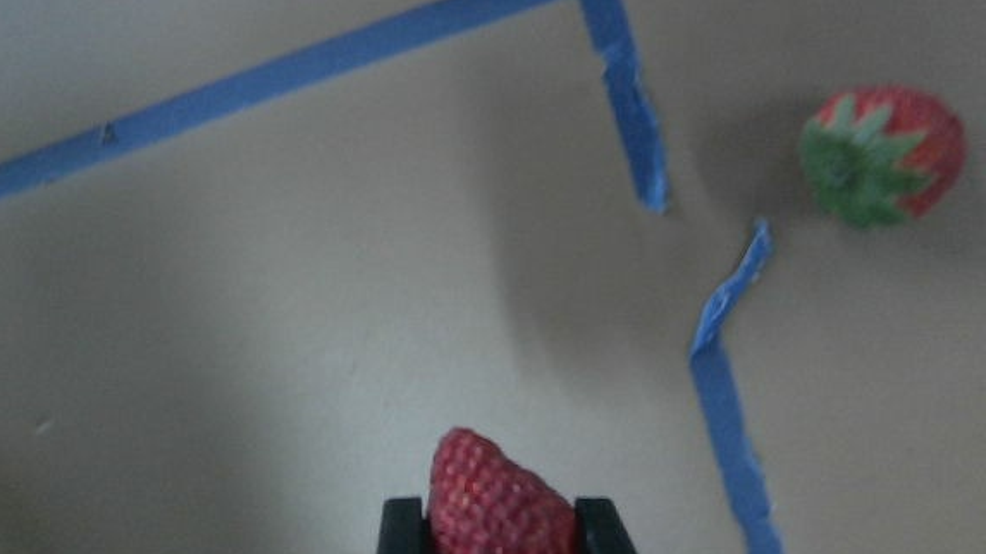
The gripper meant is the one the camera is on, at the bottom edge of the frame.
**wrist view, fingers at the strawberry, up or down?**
Up

